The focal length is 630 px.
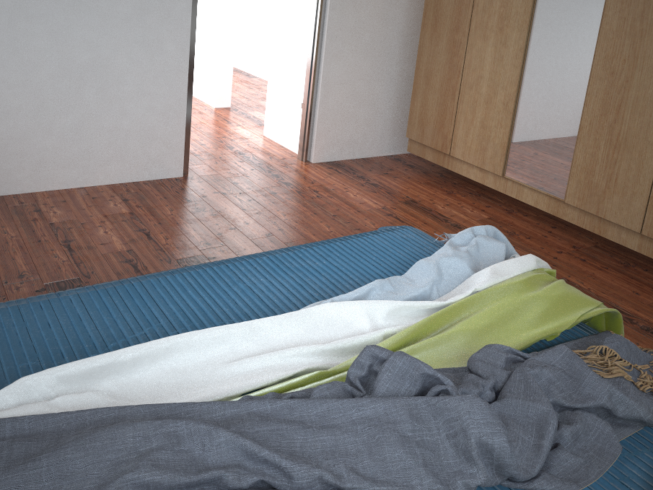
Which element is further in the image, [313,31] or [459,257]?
[313,31]

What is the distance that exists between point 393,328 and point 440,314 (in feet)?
0.54

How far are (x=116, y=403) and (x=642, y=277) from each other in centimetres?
268

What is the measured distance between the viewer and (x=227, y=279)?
2114mm

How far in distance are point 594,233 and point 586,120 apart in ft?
2.52

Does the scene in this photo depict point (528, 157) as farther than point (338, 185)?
No

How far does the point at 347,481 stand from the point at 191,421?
0.31 meters

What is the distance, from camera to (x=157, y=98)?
11.6 feet

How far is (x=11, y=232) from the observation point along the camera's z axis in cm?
294

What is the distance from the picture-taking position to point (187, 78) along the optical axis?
3578 mm

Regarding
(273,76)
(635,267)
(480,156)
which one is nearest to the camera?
(635,267)

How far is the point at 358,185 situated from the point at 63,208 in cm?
174

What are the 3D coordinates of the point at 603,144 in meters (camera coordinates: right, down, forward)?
(1.42, -0.50, 3.15)

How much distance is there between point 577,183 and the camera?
333 cm

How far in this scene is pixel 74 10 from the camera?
3.09m

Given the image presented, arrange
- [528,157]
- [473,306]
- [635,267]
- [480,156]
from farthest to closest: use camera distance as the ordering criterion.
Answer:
[480,156], [528,157], [635,267], [473,306]

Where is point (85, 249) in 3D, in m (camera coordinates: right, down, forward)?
(-1.06, 0.01, 2.86)

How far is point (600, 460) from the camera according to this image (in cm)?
142

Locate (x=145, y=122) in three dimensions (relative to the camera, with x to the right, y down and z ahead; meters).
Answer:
(-1.03, -0.69, 3.55)

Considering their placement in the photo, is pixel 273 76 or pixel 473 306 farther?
pixel 273 76

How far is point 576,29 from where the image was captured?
124 inches

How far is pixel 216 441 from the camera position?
4.08 ft

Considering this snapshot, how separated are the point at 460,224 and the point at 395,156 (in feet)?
4.12
